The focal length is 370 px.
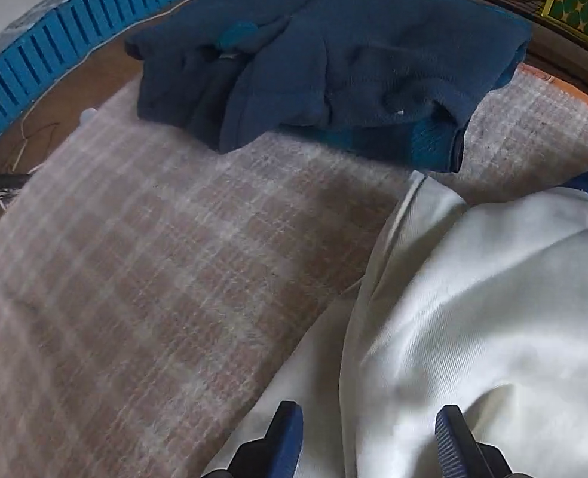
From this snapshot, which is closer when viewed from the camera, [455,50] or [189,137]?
[455,50]

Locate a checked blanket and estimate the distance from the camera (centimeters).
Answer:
(123, 270), 21.2 centimeters

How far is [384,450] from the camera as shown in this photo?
0.372ft

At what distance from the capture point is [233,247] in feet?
0.663

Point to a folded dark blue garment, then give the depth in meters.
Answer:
(326, 61), 0.203 meters

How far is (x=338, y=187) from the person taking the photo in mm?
212

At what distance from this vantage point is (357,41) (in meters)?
0.204

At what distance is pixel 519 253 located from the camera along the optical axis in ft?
0.456

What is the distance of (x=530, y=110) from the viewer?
238 millimetres

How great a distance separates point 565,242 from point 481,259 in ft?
0.159

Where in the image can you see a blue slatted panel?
[63,61]

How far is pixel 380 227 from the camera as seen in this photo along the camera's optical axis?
0.634 feet

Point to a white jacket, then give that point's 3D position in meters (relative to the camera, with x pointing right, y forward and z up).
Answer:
(529, 330), at (0.091, 0.118, -0.033)

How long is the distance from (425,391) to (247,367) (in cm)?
8.4

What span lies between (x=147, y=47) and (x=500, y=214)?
0.287 meters

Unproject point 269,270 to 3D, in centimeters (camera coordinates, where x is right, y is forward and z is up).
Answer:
(-1.3, 19.0, -1.6)

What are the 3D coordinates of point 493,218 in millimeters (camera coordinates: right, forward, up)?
(88, 148, 12)

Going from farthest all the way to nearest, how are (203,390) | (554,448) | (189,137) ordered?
1. (189,137)
2. (203,390)
3. (554,448)

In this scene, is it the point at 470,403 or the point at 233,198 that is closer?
the point at 470,403

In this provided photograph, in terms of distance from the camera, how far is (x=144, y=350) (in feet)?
0.588

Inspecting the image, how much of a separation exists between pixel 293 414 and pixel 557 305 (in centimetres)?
11.3

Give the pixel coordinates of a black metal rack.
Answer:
[481,2]
